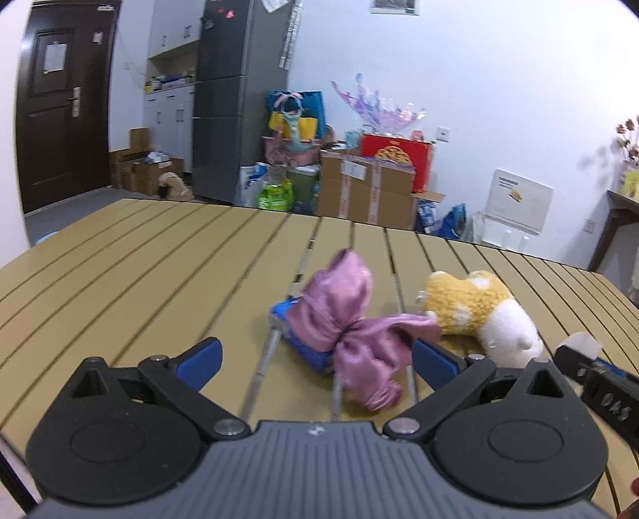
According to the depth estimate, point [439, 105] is 165 centimetres from the camera.
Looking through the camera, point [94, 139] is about 223 centimetres away.
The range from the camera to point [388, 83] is 175 centimetres.
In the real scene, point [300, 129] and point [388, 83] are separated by 71 centimetres, point to point.
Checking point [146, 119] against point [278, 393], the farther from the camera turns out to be point [146, 119].
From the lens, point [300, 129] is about 186 centimetres away.
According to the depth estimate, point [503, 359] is 22 centimetres from the camera.
